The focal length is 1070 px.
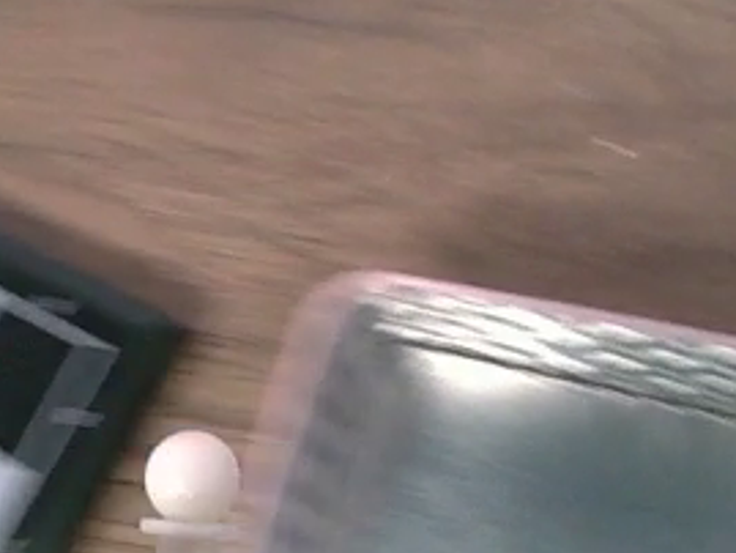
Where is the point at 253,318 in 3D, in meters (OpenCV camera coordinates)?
(-0.027, 0.010, 0.249)

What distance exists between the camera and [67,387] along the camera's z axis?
0.23 metres

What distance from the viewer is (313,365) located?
196 mm

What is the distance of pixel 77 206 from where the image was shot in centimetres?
26.8

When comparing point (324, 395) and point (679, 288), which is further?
point (679, 288)

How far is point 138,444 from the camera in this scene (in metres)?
0.24

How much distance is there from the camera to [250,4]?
280 mm

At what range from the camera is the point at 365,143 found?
0.26 m

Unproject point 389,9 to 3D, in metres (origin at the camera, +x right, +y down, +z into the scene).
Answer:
(0.005, -0.067, 0.272)

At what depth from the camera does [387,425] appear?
0.23 metres

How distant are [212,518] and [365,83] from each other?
186 mm

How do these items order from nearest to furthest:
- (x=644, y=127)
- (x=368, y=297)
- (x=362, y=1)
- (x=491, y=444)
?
(x=368, y=297) < (x=491, y=444) < (x=644, y=127) < (x=362, y=1)

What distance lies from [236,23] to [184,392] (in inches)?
3.93

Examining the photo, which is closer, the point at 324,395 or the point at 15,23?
the point at 324,395

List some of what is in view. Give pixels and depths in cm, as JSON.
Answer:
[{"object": "cream-white pawn", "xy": [192, 551], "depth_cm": 9.1}, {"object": "pink metal tin", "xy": [606, 343], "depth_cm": 19.8}]

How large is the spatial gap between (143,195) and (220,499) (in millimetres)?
182

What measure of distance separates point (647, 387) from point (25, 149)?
0.17m

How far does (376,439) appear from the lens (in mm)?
230
